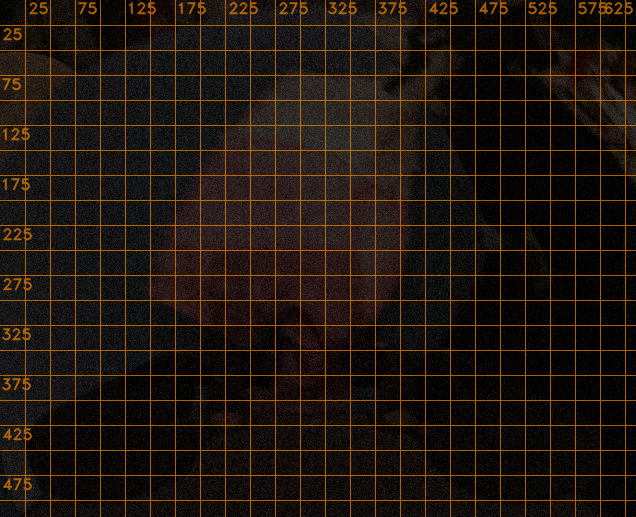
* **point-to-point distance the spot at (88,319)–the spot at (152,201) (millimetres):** 126
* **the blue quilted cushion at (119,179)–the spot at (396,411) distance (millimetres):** 338
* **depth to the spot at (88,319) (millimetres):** 197
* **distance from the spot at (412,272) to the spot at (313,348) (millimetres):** 135
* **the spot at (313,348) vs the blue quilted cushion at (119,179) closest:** spot at (313,348)
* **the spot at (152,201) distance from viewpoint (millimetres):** 247
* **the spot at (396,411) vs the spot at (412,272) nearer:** spot at (396,411)
